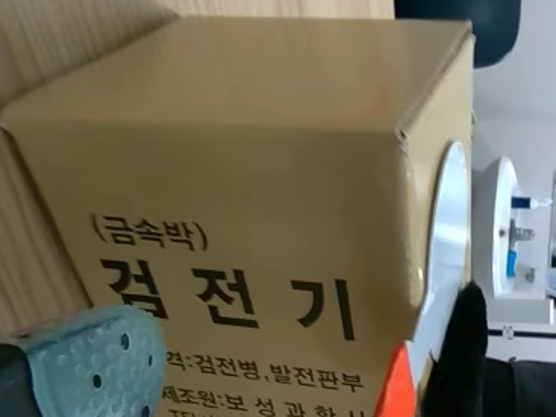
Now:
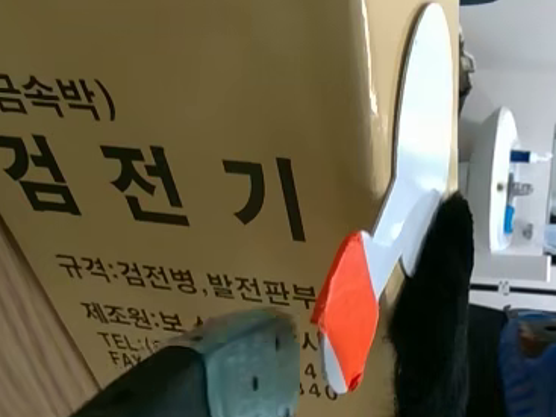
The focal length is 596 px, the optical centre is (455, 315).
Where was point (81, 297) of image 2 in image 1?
[160, 383]
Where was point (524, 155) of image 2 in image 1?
[525, 201]
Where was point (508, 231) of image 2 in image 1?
[510, 275]
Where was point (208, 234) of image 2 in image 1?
[274, 334]
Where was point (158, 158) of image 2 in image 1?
[238, 278]
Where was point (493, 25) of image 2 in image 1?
[493, 79]
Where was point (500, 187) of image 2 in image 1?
[502, 233]
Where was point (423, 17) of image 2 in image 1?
[448, 157]
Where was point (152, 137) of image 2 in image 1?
[236, 263]
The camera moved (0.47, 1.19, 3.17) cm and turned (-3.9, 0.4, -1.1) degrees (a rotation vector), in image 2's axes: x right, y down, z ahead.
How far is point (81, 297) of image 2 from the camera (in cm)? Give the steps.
Match in image 1: (160, 383)
Lens distortion: too large to triangulate
Depth ≈ 16.4 cm
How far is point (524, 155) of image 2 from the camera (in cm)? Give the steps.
Match in image 1: (525, 201)
Lens distortion: small
Corrected for the turn = (525, 201) rotated by (3.9, -0.4, 1.1) degrees = (524, 160)
Parallax in y = 160 - 155 = 5 px, too small to triangulate
Depth ≈ 255.8 cm
